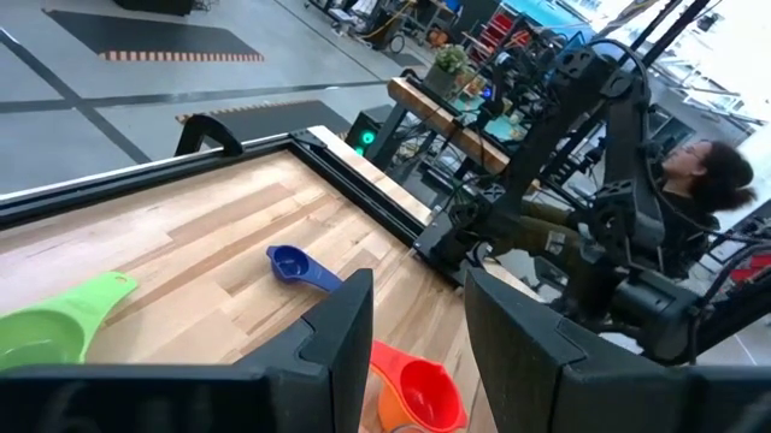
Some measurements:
Input: Which way along the left-right axis of the frame is the hand from the blue measuring cup at <295, 268>?
A. right
B. left
Output: A. right
Input: The red measuring cup at <418, 401> is fixed in place; which horizontal direction should the blue measuring cup at <295, 268> be shifted to reach it?
A. left
B. right
Output: B. right
Input: Should the gripper go up or down in the frame to retreat from the red measuring cup at <418, 401>?
A. up
B. down
Output: A. up
Input: With the red measuring cup at <418, 401> as the fixed target, is the blue measuring cup at <295, 268> moved down or up in the image?
A. up
B. down
Output: B. down
